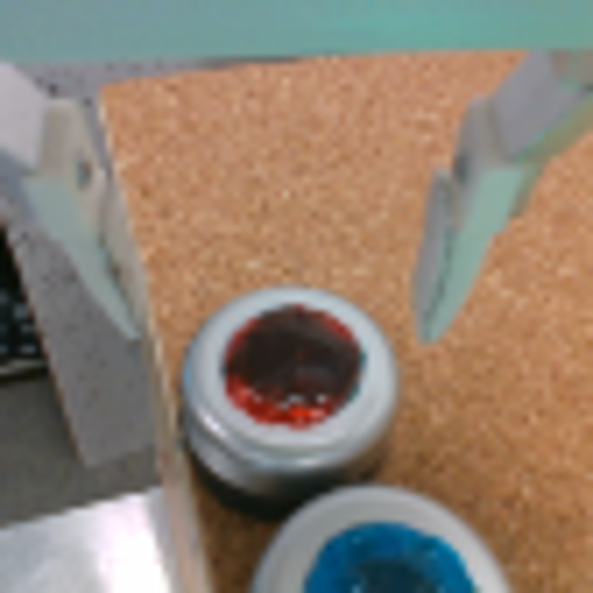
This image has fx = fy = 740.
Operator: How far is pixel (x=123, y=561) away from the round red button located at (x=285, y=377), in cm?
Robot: Approximately 51.9 cm
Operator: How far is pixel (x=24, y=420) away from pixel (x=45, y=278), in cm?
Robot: Approximately 62.7 cm
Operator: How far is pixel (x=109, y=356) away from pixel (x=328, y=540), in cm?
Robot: Approximately 127.8 cm
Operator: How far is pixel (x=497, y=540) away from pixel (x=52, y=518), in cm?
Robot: Approximately 55.8 cm
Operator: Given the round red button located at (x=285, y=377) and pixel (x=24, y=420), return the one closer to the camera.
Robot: The round red button located at (x=285, y=377)
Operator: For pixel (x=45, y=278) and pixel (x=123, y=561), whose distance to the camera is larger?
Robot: Pixel (x=45, y=278)
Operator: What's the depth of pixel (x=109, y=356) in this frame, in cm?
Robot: Approximately 140.8 cm
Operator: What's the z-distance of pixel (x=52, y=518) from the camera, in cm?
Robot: Approximately 69.2 cm
